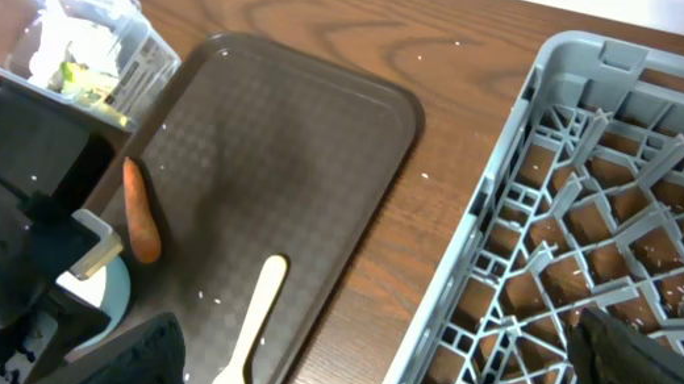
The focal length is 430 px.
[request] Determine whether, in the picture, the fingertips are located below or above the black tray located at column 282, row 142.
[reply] below
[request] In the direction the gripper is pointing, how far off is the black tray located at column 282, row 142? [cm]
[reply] 36.4
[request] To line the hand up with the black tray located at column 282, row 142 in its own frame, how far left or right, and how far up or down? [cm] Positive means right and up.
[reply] [-9.6, -7.1]
